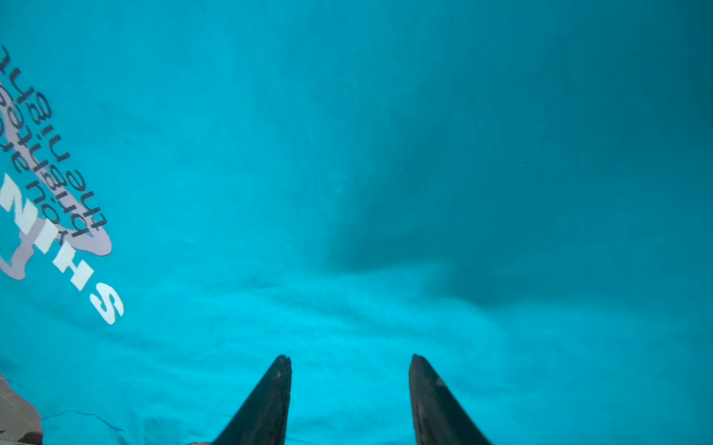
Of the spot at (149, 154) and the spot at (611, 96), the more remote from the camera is the spot at (149, 154).
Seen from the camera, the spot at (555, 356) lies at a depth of one hundred thirteen millimetres.
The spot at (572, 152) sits eighty-six millimetres from the camera.
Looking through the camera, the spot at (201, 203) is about one hundred thirty-one millimetres away.
